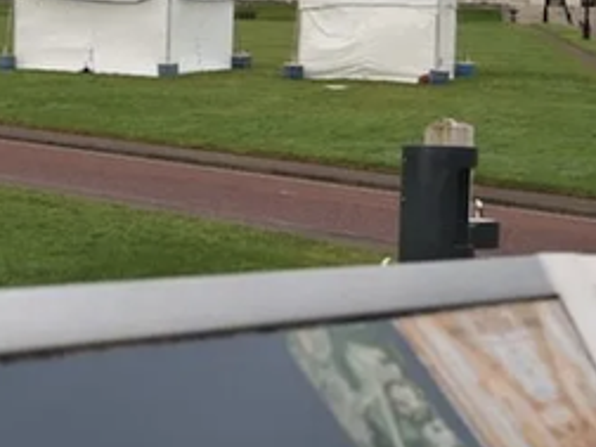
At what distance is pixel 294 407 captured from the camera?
3.39m

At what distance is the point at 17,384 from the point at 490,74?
37742 millimetres

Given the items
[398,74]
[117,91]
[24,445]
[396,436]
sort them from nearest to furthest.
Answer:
[24,445] < [396,436] < [117,91] < [398,74]

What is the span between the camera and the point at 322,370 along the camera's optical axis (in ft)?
11.5

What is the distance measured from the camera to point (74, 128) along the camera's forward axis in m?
22.8

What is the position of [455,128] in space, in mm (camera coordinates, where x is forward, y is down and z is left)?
(7837, -492, -819)

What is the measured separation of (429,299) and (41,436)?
1257 mm

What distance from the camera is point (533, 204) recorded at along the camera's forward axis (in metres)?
16.6

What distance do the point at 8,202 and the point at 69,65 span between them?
71.2 ft

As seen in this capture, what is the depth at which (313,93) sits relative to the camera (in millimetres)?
31646

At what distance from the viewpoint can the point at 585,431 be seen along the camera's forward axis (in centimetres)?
387

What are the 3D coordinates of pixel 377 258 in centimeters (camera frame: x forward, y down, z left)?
(1288, 30, -68)

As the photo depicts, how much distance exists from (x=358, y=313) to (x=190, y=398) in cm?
61

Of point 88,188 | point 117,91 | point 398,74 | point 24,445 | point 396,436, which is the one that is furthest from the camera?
point 398,74

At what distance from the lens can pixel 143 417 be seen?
3162 millimetres

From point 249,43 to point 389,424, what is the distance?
52.6 m

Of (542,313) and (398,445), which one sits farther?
(542,313)

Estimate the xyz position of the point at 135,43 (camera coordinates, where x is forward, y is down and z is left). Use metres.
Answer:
(36.25, -4.29, 3.85)

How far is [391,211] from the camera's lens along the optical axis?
1599 cm

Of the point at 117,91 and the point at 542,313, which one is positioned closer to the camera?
the point at 542,313

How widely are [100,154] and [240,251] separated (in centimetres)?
773

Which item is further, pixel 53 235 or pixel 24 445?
pixel 53 235

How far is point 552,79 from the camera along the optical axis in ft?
127
